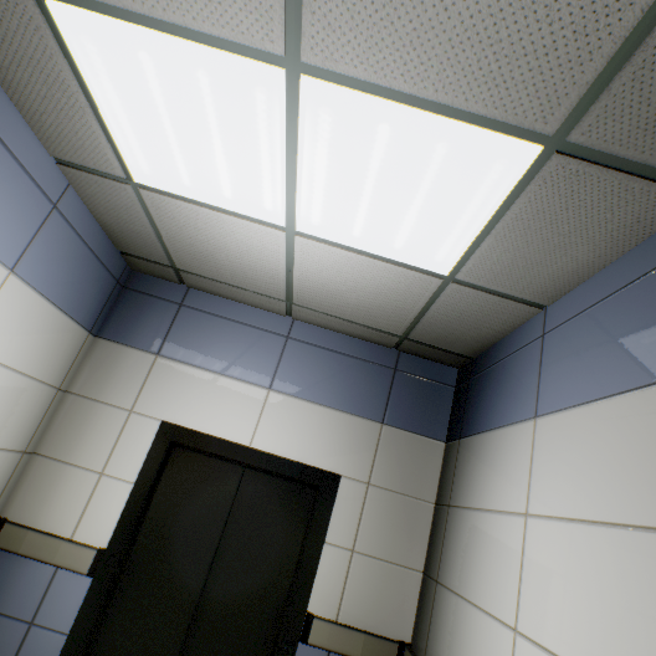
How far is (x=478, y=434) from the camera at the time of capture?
9.00ft

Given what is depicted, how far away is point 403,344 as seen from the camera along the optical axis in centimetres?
345

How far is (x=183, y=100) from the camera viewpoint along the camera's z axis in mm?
1774

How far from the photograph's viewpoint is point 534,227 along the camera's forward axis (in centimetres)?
186

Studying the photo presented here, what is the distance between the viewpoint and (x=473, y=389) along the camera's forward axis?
3.08 metres

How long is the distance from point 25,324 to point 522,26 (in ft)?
9.87

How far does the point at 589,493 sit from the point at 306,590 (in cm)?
211

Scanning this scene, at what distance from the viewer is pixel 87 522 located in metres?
2.85

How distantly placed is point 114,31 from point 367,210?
1255 millimetres

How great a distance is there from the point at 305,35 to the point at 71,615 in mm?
3617

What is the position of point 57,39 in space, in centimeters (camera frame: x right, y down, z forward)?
(-112, -119, 169)

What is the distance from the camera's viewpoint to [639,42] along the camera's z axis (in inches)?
45.8

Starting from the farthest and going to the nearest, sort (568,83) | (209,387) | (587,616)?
(209,387)
(587,616)
(568,83)

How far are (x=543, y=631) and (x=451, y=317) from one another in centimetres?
179

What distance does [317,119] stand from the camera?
65.8 inches

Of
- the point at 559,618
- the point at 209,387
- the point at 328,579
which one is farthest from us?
the point at 209,387

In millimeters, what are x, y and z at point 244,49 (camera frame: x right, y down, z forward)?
(-309, -1023, 1507)

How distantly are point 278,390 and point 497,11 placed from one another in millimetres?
2761

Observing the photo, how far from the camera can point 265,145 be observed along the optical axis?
1876 millimetres

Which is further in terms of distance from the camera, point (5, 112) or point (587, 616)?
point (5, 112)

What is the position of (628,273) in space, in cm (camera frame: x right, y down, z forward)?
(133, -24, 178)

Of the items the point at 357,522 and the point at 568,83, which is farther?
the point at 357,522
